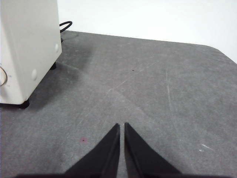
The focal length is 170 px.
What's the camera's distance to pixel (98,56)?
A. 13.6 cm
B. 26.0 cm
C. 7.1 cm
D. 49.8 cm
D
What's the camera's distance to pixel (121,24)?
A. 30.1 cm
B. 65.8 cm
B
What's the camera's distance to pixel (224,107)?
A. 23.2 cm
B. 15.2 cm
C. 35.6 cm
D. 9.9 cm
C
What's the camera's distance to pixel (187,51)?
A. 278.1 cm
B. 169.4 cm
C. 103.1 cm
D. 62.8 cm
D
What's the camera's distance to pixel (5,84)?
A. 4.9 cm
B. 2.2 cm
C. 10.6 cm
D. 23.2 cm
D
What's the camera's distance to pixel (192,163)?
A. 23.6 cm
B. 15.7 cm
A
